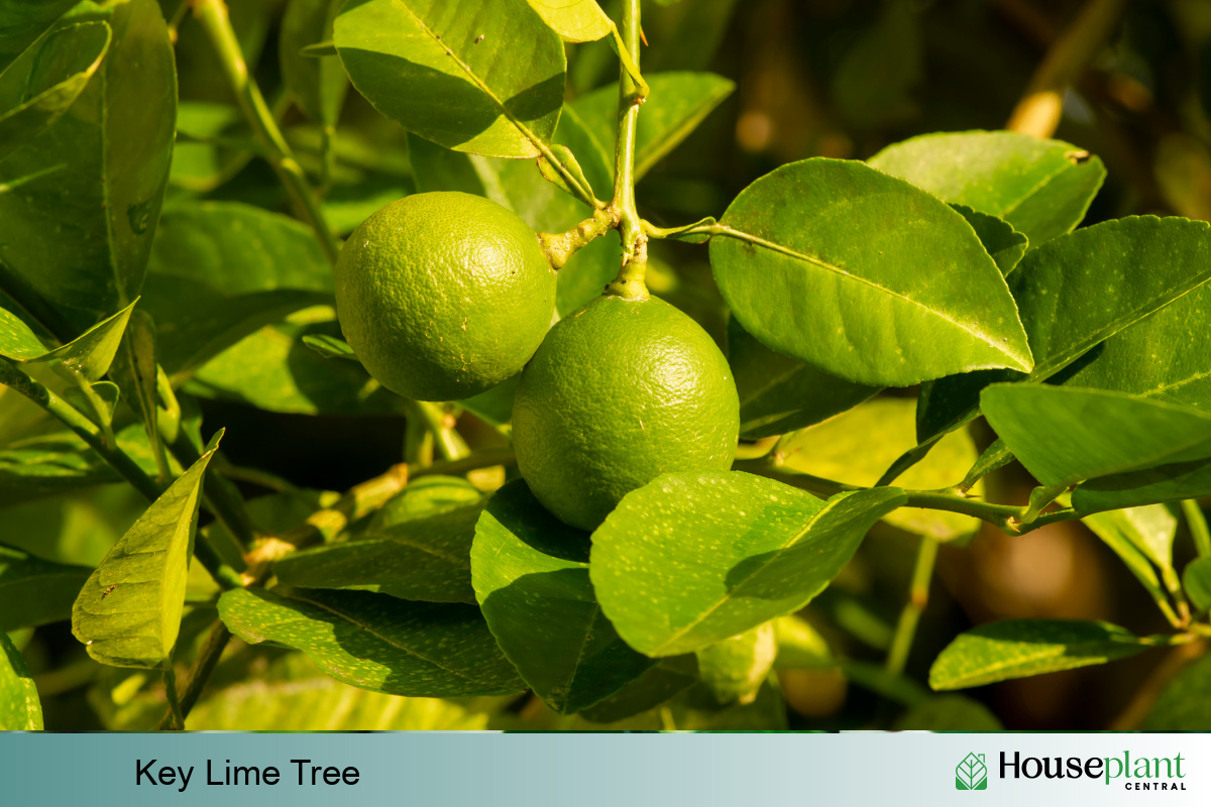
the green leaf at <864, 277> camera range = 10.2 inches
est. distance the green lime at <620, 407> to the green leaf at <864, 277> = 2.0 inches
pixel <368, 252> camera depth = 9.9 inches
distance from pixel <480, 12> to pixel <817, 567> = 4.8 inches
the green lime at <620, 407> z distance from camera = 9.9 inches
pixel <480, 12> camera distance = 10.7 inches
